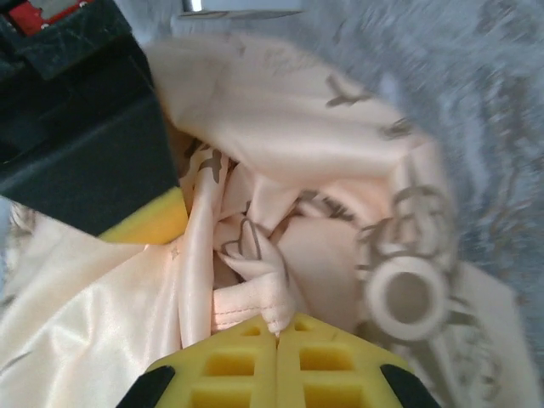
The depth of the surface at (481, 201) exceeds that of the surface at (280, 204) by 5.4 cm.
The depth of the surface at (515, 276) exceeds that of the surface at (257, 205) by 3.8 cm.
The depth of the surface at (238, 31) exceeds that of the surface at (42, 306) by 12.5 cm.
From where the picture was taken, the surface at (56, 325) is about 14.2 cm away.
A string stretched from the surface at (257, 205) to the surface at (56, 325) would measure 10.1 cm.
